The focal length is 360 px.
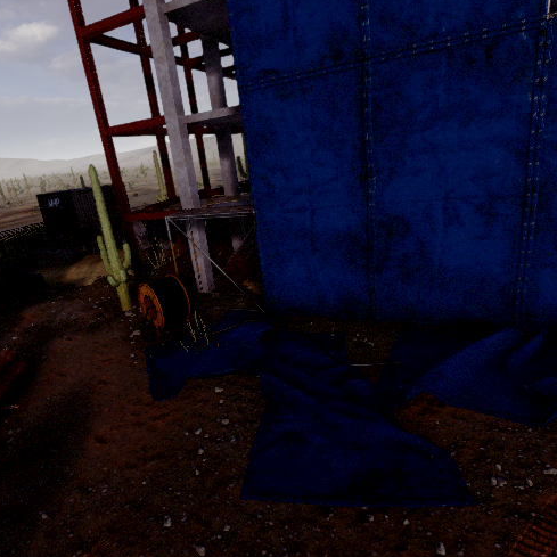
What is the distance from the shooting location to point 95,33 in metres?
14.9

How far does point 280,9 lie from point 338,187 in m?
5.35

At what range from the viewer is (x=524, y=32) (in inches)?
346

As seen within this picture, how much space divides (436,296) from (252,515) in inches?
327

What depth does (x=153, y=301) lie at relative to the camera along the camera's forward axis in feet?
40.9

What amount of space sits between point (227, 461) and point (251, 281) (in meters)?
10.6

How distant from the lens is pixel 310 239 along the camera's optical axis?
40.9 feet

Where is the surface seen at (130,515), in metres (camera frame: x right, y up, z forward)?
(-2.74, -4.35, 6.69)

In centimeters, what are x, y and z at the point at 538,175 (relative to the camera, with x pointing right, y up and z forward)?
(663, 265, 972)

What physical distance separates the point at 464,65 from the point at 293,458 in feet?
33.6

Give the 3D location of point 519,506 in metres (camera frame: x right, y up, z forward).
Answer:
(3.89, -3.68, 6.29)

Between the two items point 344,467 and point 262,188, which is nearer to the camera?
point 344,467

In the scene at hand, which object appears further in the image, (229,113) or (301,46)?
(229,113)

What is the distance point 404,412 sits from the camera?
27.9 ft

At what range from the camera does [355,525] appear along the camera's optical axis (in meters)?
6.18

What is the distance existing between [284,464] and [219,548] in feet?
6.26

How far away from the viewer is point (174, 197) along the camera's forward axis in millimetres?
19163

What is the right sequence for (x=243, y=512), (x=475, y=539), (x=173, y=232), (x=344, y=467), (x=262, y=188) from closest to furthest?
(x=475, y=539), (x=243, y=512), (x=344, y=467), (x=262, y=188), (x=173, y=232)

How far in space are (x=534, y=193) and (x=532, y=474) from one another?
6.82 meters

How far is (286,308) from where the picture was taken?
45.2 feet

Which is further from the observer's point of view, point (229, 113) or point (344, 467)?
point (229, 113)

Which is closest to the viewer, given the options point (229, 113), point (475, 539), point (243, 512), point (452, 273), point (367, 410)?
point (475, 539)

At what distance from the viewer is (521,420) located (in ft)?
26.0
